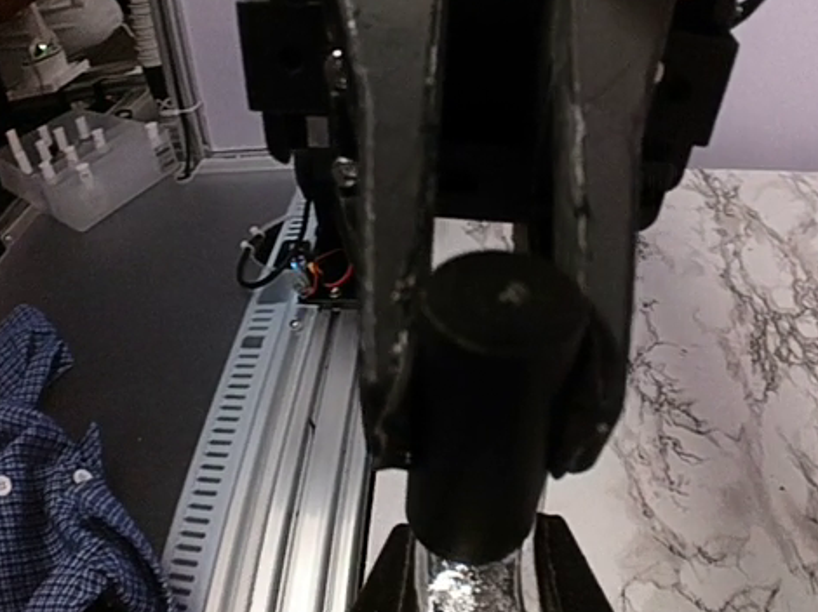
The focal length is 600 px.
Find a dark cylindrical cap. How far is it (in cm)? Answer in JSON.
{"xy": [503, 322], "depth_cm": 5.1}
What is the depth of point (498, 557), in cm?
6.8
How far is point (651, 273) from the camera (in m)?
0.545
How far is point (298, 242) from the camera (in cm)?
57.7
